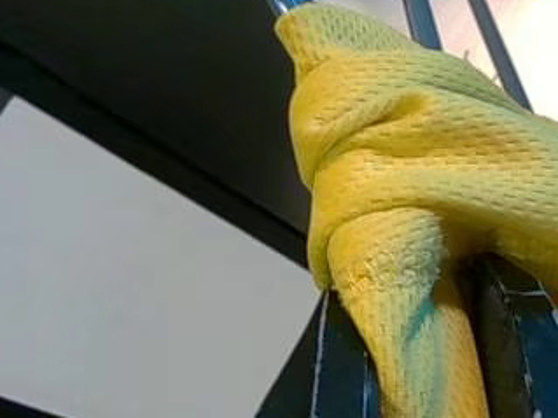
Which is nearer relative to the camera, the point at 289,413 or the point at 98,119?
the point at 289,413

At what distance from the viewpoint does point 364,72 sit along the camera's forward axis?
9.6 centimetres

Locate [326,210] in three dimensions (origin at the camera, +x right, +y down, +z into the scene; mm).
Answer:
(6, 0, 93)

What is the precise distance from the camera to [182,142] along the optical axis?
1.044 m

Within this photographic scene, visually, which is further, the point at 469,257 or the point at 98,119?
the point at 98,119

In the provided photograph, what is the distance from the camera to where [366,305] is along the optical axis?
0.081 m

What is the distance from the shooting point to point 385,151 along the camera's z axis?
9.3 centimetres

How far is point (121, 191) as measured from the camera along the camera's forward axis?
96.7 cm

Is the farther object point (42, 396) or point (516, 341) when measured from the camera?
point (42, 396)

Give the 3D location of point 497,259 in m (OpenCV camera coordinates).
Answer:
(0.029, 0.007, 0.090)

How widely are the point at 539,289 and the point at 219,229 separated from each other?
95.5cm

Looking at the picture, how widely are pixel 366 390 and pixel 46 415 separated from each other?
3.278 feet

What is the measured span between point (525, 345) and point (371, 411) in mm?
19

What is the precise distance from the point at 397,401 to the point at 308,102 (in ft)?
0.142

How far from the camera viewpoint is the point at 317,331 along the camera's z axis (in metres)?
0.083

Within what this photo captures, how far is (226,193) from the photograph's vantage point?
40.95 inches

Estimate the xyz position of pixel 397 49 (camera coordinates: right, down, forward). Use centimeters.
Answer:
(1.7, -2.3, 9.9)

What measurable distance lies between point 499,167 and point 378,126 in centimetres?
1.7

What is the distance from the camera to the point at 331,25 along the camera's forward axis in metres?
0.105

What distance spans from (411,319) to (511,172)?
25mm

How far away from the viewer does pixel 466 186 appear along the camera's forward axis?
88 millimetres
